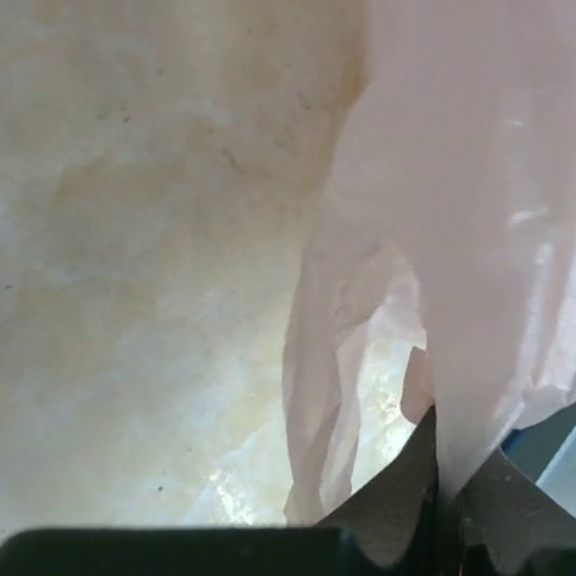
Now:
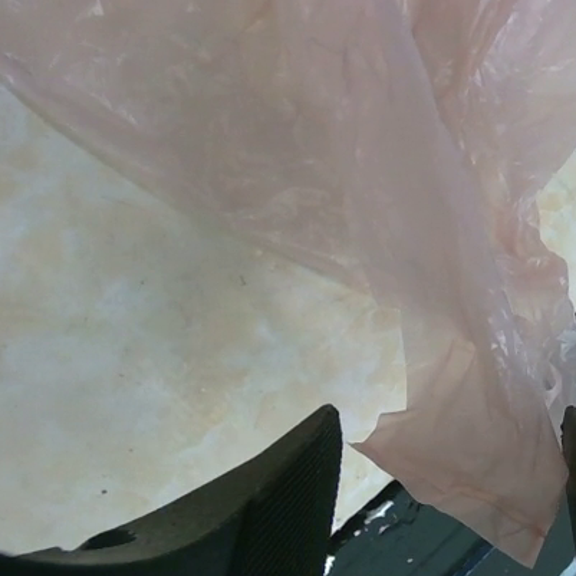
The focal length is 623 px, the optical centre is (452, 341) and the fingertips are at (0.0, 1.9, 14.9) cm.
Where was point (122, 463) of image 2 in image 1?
[181, 461]
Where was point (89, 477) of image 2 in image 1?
[153, 473]
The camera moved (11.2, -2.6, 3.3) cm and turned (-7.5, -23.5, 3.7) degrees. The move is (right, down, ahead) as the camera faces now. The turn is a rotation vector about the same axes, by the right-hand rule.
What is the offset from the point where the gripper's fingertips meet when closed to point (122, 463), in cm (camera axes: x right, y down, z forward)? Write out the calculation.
In image 1: (181, 461)
Lens distortion: small
Without the rotation = (181, 461) rotated by (7.5, 23.5, -3.7) degrees = (459, 378)
Disparity in x = 459 - 122 = 337 px
Pixels from centre = 459 - 452 = 7 px
Depth = (focal length * move right - pixels from centre * move ahead) / disparity = (623 * 11.2 - 7 * 3.3) / 337 = (6977.6 - 23.1) / 337 = 6954.5 / 337 = 20.6 cm
Right of the camera = (x - centre x) * depth / focal length = (122 - 452) * 20.6 / 623 = -10.9 cm
Down from the camera = (y - centre y) * depth / focal length = (463 - 341) * 20.6 / 623 = 4.0 cm
From the fingertips = (right, down, depth) - fingertips = (-10.9, 4.0, 20.6) - (0.0, 1.9, 14.9) = (-10.9, 2.1, 5.7) cm
Between the fingers? no
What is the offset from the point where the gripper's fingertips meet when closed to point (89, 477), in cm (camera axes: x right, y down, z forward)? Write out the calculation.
In image 1: (153, 473)
Lens distortion: small
Without the rotation = (153, 473) rotated by (7.5, 23.5, -3.7) degrees = (437, 389)
Disparity in x = 437 - 89 = 348 px
Pixels from centre = 437 - 452 = -15 px
Depth = (focal length * move right - pixels from centre * move ahead) / disparity = (623 * 11.2 - (-15) * 3.3) / 348 = (6977.6 - (-49.5)) / 348 = 7027.1 / 348 = 20.2 cm
Right of the camera ≈ -11.9 cm
Down from the camera ≈ 4.5 cm
From the fingertips = (right, down, depth) - fingertips = (-11.9, 4.5, 20.2) - (0.0, 1.9, 14.9) = (-11.9, 2.6, 5.3) cm
Between the fingers? no
